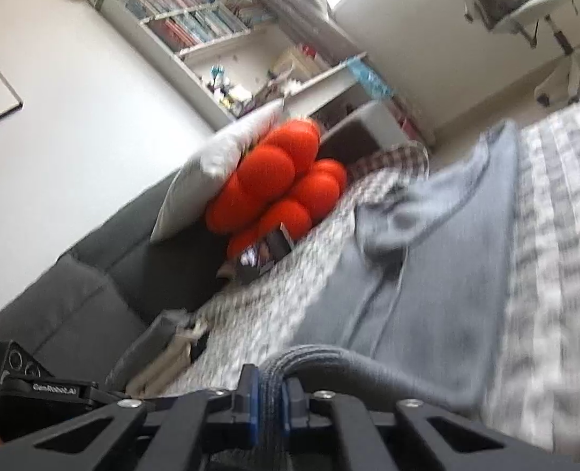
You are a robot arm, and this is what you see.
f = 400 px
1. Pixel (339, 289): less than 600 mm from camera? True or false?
true
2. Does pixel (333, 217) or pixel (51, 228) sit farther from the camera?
pixel (51, 228)
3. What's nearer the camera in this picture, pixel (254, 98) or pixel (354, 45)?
pixel (254, 98)
